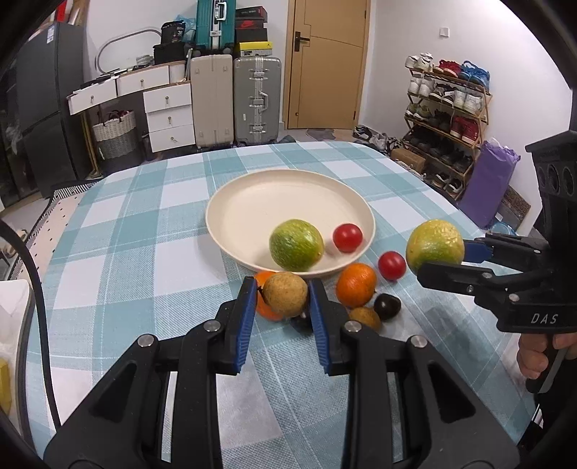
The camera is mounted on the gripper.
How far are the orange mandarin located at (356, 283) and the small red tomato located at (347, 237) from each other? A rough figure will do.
Around 0.07 m
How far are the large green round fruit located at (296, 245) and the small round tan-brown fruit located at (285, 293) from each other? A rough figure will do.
Around 0.08 m
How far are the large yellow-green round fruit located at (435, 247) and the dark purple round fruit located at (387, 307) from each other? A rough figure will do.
Around 0.07 m
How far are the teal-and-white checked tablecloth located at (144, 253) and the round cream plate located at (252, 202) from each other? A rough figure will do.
Around 0.16 m
